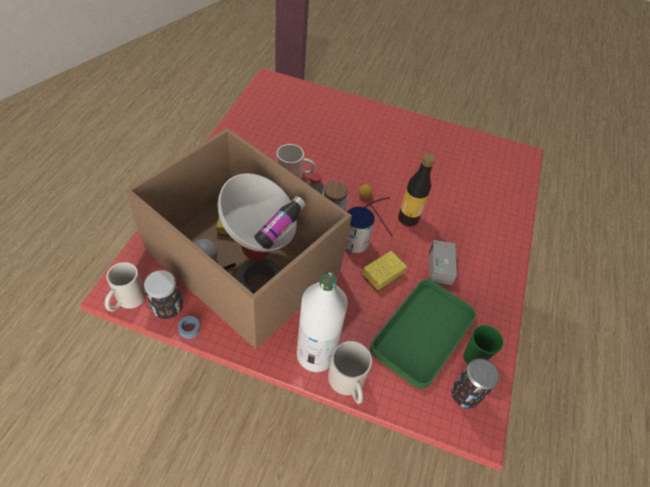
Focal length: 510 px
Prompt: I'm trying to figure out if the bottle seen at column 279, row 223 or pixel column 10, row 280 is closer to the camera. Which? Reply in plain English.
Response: The bottle seen at column 279, row 223 is nearer.

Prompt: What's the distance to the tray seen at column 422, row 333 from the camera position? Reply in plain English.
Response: Its depth is about 1.201 metres.

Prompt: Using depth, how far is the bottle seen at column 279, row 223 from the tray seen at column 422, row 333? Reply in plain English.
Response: Looks like 0.430 metres.

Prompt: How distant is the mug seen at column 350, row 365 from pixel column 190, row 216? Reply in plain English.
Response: It's about 0.573 metres.

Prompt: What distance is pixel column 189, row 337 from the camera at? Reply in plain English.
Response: Depth: 1.140 metres.

